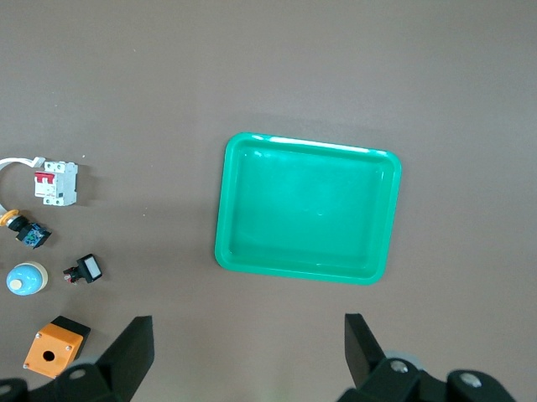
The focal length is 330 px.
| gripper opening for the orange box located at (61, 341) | 7.9 centimeters |
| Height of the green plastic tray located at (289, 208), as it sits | 2.5 centimeters |
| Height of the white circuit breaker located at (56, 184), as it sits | 6.8 centimeters |
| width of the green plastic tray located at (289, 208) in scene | 33.2 centimeters |
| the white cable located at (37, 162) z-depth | 60.6 centimeters |
